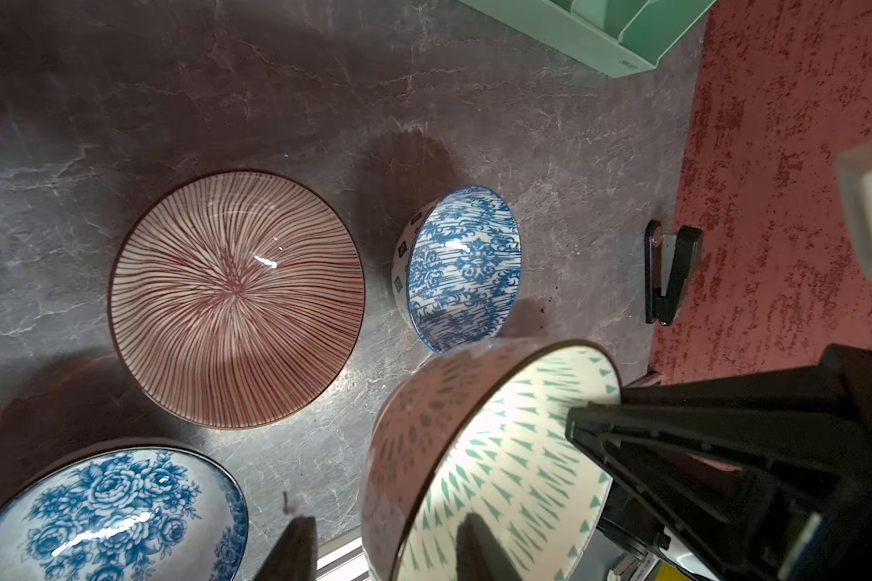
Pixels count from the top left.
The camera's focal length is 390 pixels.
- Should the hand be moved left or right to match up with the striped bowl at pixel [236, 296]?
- left
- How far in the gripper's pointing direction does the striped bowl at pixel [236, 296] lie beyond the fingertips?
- 0.138 metres
